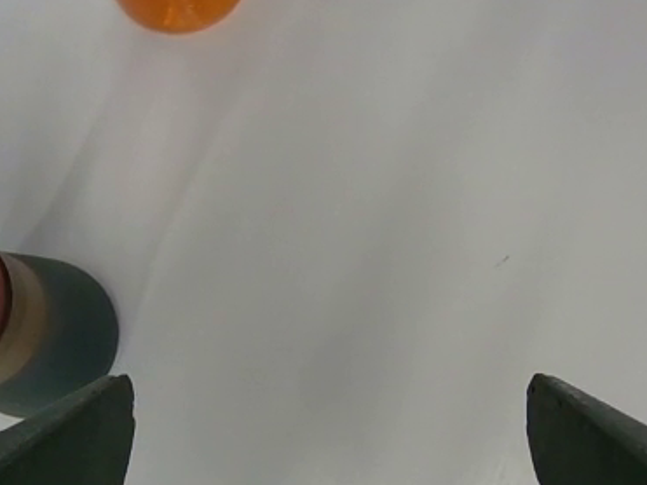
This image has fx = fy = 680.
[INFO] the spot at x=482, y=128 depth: 40.4 centimeters
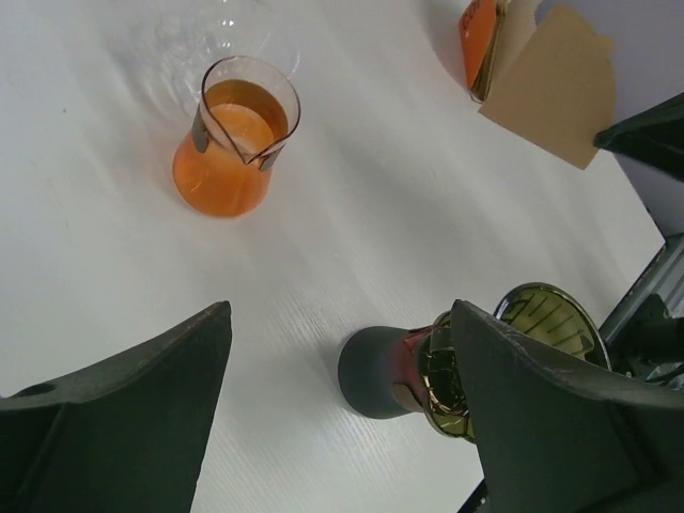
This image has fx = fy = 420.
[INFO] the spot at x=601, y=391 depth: 6.9 centimeters
